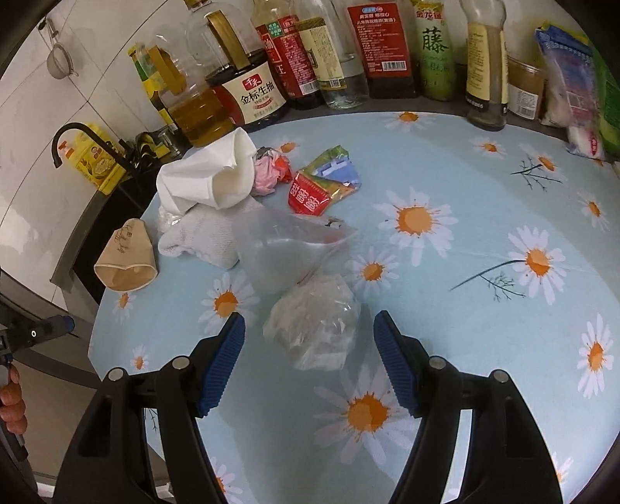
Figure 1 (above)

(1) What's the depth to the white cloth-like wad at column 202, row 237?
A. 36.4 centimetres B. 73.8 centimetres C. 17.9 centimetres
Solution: C.
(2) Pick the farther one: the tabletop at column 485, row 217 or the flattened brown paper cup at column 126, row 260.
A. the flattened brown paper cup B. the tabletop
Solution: A.
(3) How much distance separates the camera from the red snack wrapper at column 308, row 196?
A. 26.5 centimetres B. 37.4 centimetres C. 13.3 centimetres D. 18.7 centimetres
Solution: D.
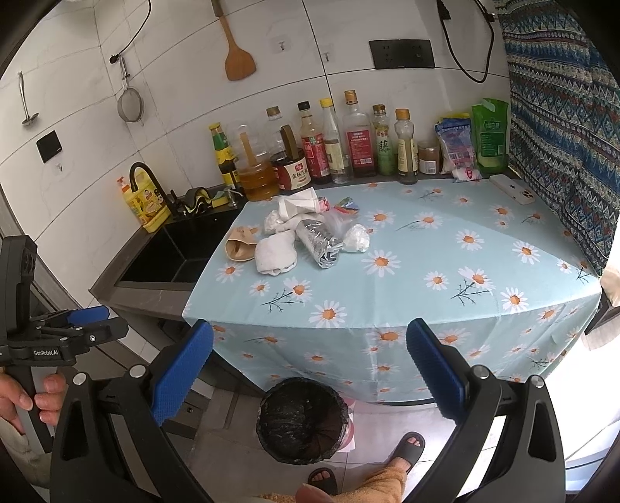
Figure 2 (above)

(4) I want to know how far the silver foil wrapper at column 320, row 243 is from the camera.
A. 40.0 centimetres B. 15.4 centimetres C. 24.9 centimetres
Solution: A.
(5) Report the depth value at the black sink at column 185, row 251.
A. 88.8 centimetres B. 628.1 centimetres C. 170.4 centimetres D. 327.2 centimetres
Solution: A.
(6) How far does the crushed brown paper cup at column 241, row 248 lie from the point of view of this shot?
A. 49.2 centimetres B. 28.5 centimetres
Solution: A.
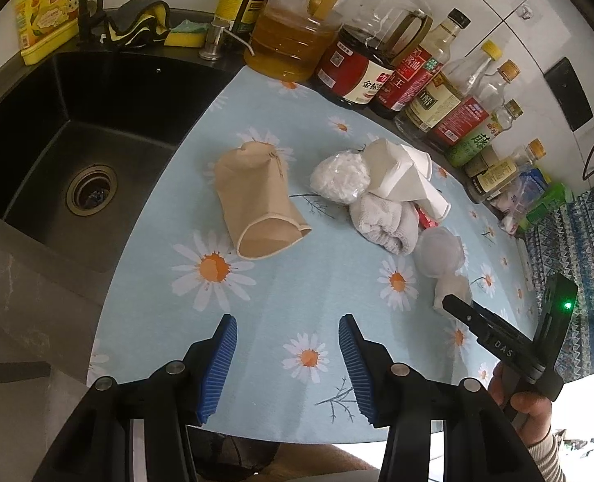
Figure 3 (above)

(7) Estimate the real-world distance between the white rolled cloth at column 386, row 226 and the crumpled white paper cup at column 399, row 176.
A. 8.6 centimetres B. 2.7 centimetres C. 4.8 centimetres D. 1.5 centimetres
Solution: C.
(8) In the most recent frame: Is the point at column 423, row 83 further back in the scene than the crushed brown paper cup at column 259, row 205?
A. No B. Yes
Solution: B.
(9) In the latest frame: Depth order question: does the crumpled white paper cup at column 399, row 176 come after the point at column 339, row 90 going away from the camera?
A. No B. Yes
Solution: A.
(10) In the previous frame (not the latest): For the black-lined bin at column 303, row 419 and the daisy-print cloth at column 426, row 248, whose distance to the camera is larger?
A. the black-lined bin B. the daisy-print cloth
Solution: A.
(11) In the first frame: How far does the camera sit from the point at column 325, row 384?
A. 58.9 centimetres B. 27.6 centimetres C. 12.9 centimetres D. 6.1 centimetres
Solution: C.
